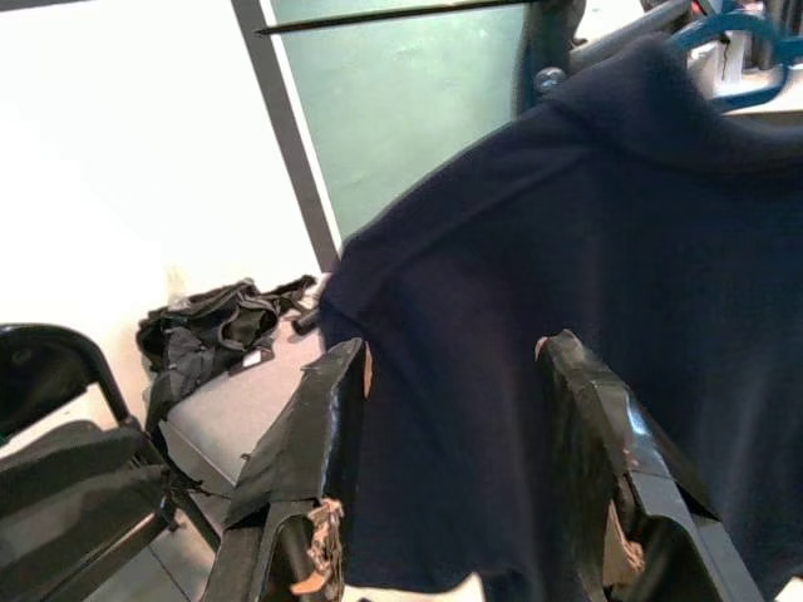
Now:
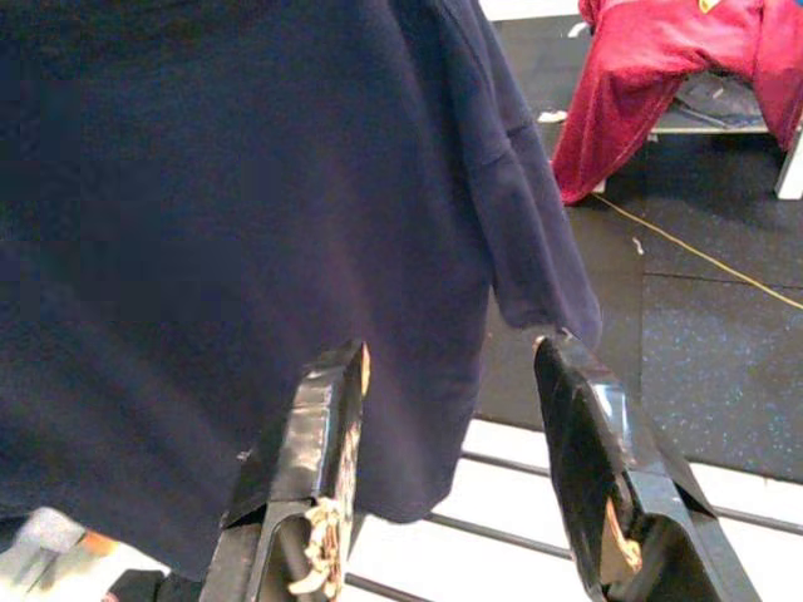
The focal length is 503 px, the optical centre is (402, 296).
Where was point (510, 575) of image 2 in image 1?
out of view
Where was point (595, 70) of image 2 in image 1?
out of view
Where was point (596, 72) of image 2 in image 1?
out of view
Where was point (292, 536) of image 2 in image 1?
on the gripper
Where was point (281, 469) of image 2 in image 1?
on the gripper
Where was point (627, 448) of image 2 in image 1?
on the gripper
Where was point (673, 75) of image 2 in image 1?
out of view
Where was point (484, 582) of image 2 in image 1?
out of view
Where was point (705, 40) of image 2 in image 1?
out of view
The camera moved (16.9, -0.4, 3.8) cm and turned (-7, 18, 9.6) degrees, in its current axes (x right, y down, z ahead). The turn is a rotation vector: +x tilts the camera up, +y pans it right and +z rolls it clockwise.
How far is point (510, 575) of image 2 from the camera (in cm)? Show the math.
Match in image 1: out of view, so can't triangulate
Estimated depth ≈ 73.1 cm
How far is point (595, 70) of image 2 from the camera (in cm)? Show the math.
Match in image 1: out of view, so can't triangulate
Estimated depth ≈ 102.3 cm
